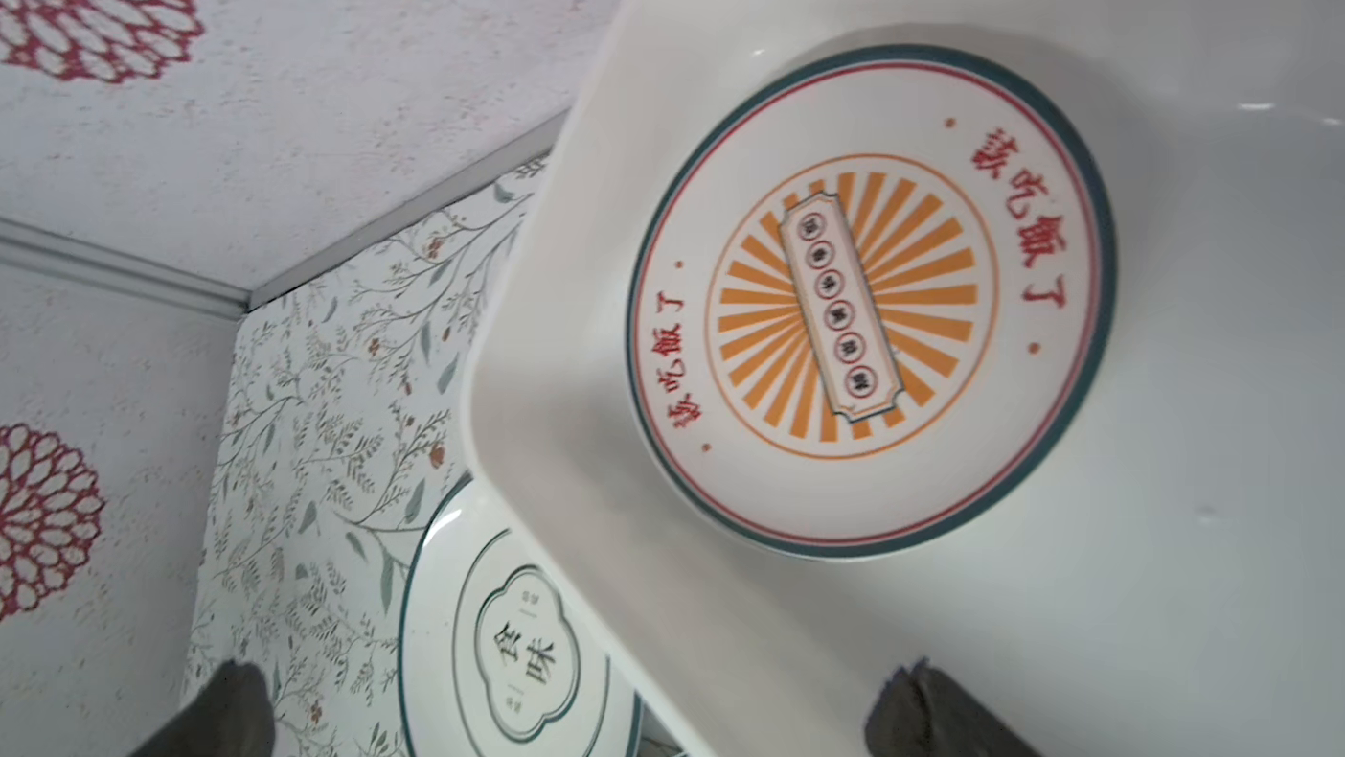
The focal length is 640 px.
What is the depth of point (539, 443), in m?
0.304
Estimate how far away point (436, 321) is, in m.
0.463
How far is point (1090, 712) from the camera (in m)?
0.186
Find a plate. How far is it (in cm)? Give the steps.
Pixel: (874, 289)
Edges: (674, 178), (1068, 420)
Apparent span = sqrt((1068 - 674)**2 + (420 - 178)**2) = 462 px
True span ~ 17.9 cm
Distance from the camera = focal length * true span / apparent span = 640 * 17.9 / 462 = 24.8 cm
